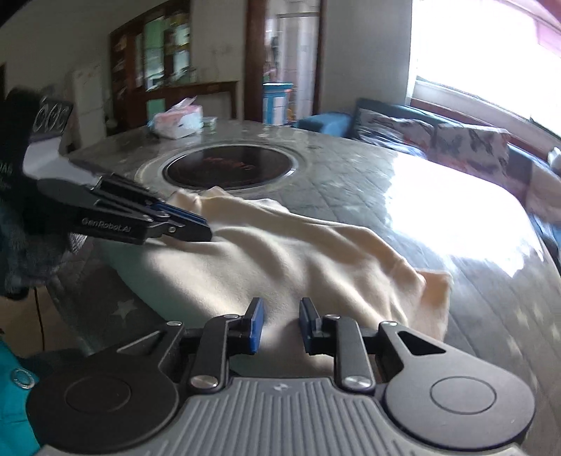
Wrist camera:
### The tissue pack at pixel [178, 121] is how far from the hotplate at pixel [230, 168]? Roughly is fine.
About 30 cm

### need distance the spot at pixel [211, 290] to the spot at pixel [183, 223]
Roughly is fine.
About 7 cm

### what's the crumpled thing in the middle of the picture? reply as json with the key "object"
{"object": "cloth"}

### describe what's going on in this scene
a gripper is reaching over a dark table with a crumpled beige cloth in front of it, and a robotic hand or gripper comes in from the left. further back there's a round black plate and a small pack on the table. behind that is a room with a bright window and seating with cushions.

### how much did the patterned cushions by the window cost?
can't tell from the photo

### Please determine how far apart the spot at pixel [322, 57] and the spot at pixel [441, 320] are. Roughly is fine.
About 241 cm

